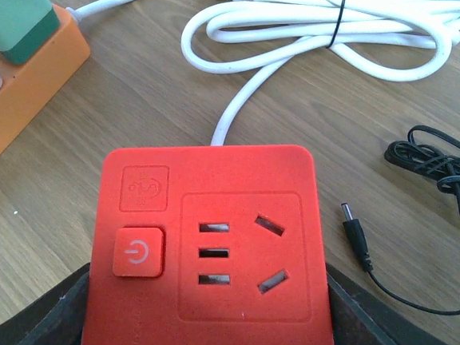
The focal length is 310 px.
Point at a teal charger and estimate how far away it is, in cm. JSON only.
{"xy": [11, 17], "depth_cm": 16.0}
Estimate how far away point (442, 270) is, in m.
0.152
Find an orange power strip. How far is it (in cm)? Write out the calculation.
Position in the image: (208, 276)
Endpoints: (92, 255), (323, 255)
Span in the image = 323 - 92 = 231 px
Real span: about 5.7 cm
Depth = focal length * real span / span in the image = 310 * 5.7 / 231 = 7.6 cm
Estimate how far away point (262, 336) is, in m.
0.070
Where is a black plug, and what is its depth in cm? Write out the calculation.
Position in the image: (352, 227)
Endpoints: (343, 204), (369, 272)
Span in the image = sqrt((369 - 343)^2 + (272 - 204)^2) = 73 px
Real span: about 3.5 cm
Depth = focal length * real span / span in the image = 310 * 3.5 / 73 = 14.9 cm
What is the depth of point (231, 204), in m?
0.081
